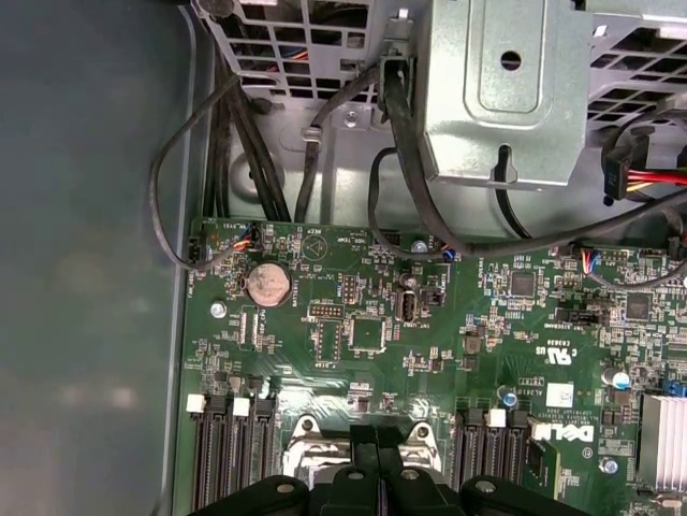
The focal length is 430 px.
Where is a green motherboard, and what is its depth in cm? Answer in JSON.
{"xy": [318, 333], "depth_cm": 20.5}
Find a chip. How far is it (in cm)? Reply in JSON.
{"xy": [521, 280], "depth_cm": 20.6}
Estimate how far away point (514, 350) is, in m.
0.206
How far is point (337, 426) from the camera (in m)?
0.205
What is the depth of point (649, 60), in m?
0.152
